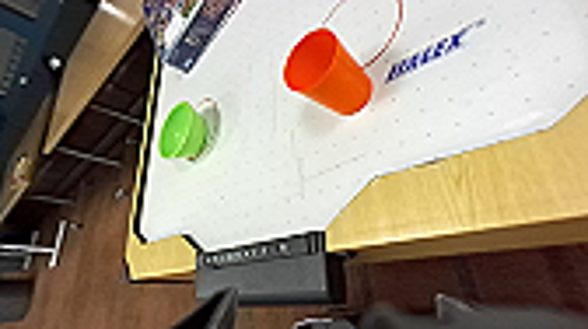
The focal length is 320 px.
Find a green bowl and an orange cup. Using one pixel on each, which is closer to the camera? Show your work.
Green bowl: at (187, 138), depth ≈ 53.3 cm
Orange cup: at (327, 75), depth ≈ 30.1 cm
Depths: 30.1 < 53.3
Closer: orange cup
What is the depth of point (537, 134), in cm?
22.4
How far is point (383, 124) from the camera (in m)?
0.335
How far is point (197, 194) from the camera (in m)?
0.554
